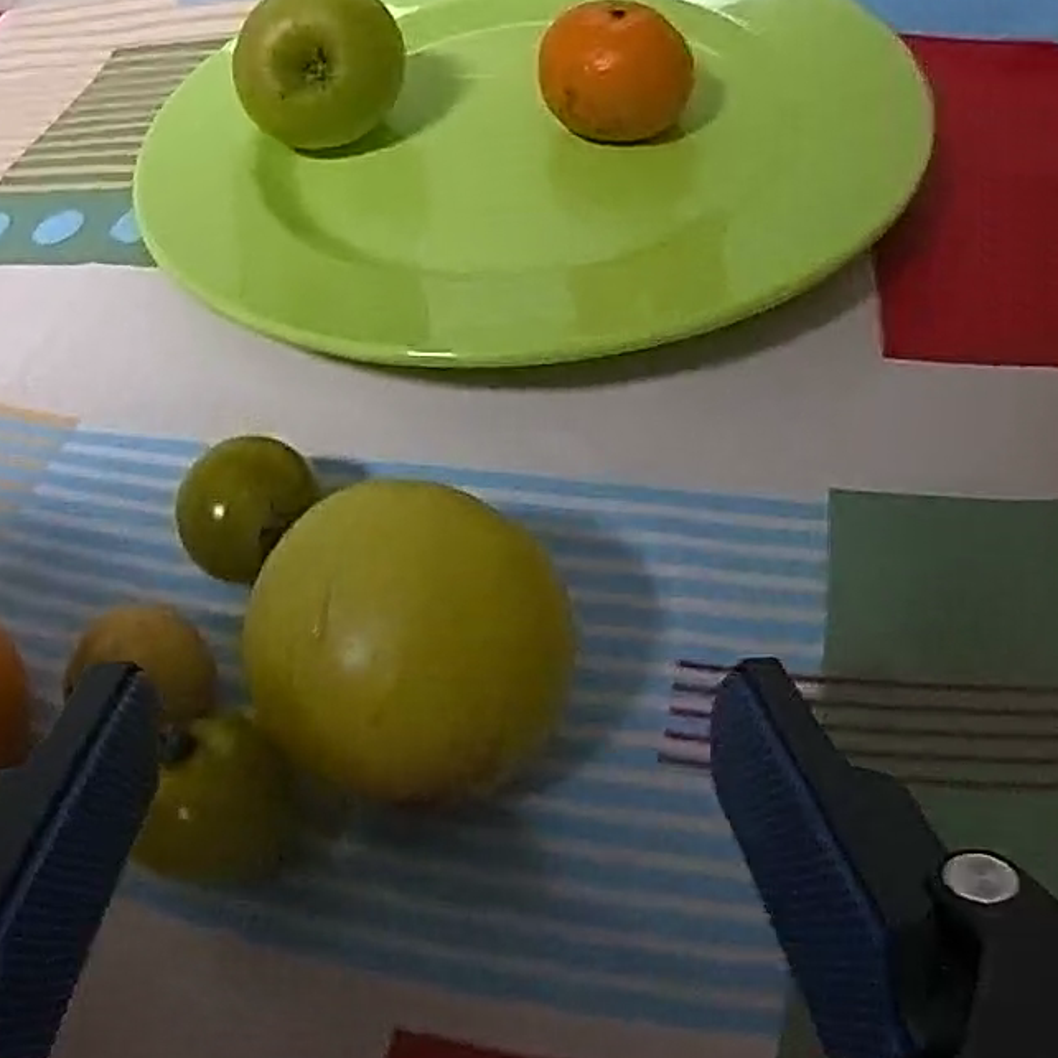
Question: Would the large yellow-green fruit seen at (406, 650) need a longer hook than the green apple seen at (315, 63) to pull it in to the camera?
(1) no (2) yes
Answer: (1) no

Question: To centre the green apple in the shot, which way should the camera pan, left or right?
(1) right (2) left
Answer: (2) left

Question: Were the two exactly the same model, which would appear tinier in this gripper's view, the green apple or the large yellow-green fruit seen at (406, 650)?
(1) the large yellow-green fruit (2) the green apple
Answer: (2) the green apple

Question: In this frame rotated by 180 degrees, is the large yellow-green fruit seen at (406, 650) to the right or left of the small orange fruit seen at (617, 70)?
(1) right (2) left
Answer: (1) right

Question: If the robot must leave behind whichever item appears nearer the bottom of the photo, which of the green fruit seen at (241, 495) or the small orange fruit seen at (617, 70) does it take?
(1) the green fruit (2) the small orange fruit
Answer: (2) the small orange fruit

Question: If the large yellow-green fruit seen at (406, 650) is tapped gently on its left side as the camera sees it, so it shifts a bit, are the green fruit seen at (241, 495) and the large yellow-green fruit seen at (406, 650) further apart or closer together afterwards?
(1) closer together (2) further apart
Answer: (2) further apart

